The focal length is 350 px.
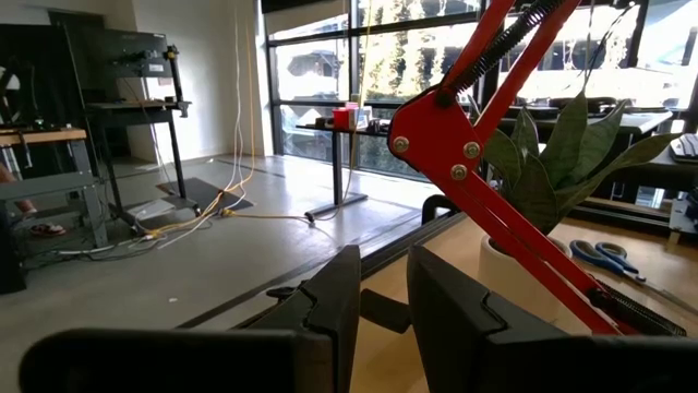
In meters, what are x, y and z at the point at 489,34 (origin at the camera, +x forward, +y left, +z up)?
(0.182, -0.071, 0.086)

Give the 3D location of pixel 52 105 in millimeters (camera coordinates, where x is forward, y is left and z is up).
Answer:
(2147, 1842, 584)

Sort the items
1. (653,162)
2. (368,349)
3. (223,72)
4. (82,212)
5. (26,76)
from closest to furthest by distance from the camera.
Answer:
(368,349), (653,162), (26,76), (82,212), (223,72)

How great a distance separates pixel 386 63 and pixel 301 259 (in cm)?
230.0

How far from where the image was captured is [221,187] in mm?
3683

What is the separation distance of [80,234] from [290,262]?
1642 millimetres

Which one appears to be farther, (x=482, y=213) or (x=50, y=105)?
(x=50, y=105)

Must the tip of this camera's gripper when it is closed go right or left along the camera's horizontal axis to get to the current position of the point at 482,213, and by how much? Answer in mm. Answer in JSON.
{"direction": "right", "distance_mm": 74}

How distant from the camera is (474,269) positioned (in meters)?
0.50

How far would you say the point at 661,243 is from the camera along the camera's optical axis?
571 mm

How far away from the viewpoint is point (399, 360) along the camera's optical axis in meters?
0.33

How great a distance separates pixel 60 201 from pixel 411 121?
330.1 cm

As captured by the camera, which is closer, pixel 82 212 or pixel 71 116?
pixel 71 116

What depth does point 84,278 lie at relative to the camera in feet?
6.70

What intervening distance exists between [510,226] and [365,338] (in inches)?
8.10

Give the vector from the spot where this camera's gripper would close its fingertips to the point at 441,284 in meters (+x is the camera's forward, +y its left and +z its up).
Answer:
(-0.033, -0.009, 0.001)

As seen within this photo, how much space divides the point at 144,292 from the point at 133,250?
0.61m

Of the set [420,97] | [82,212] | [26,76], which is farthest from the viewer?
[82,212]

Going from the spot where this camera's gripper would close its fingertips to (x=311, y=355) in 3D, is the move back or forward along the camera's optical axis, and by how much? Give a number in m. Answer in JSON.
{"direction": "back", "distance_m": 0.069}

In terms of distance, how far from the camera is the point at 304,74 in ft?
14.36

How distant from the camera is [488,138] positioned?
215 mm

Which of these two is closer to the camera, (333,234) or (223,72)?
(333,234)

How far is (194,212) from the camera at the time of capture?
3.02 m

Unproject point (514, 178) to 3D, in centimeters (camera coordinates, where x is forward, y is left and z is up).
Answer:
(36.2, -16.7, 2.2)

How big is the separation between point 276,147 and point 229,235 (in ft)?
8.46

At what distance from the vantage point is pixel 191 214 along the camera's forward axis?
2.98 meters

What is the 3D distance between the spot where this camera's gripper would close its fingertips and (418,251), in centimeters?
1.4
